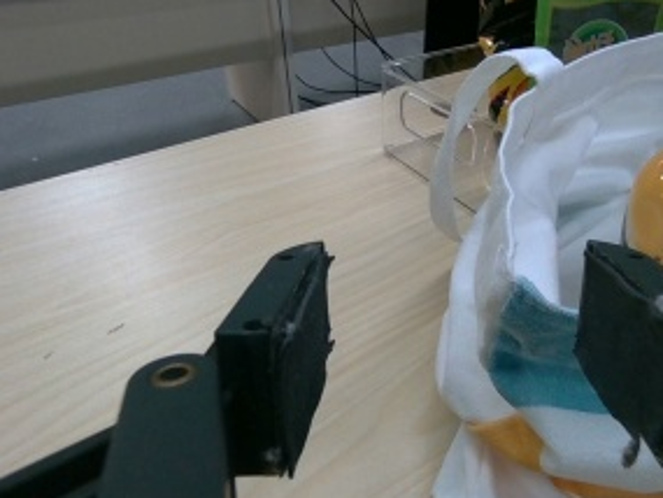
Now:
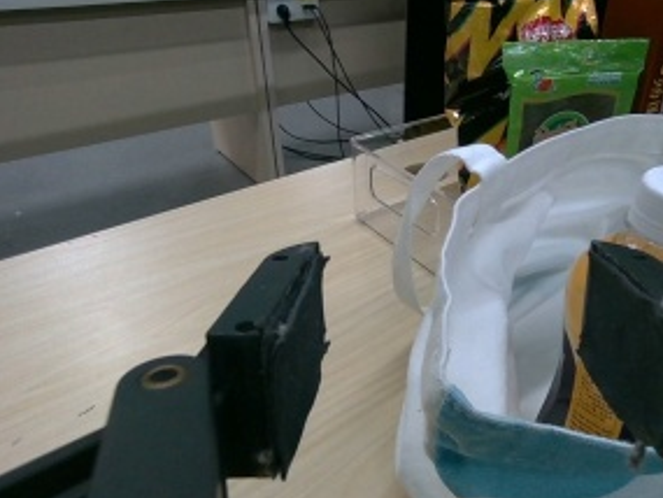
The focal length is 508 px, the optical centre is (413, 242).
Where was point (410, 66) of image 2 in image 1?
[431, 11]
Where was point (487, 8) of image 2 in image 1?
out of view
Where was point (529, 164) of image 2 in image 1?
[584, 74]
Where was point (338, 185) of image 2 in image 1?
[365, 119]
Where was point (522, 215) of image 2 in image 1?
[568, 137]
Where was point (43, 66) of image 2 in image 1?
[54, 4]
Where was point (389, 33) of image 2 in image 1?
out of view
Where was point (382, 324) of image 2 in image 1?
[414, 254]
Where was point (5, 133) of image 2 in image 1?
[20, 74]
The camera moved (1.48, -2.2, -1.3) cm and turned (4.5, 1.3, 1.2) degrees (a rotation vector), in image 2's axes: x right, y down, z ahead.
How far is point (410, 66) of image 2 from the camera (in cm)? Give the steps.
Match in image 1: (431, 11)
Lens distortion: small
Corrected for the turn = (431, 11) rotated by (-4.5, -1.3, -1.2) degrees = (415, 57)
Parallax in y = 57 - 66 = -9 px, too small to triangulate
Estimated depth ≈ 150.7 cm
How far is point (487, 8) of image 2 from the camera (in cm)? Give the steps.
Match in image 1: out of view, so can't triangulate
Estimated depth ≈ 39.7 cm
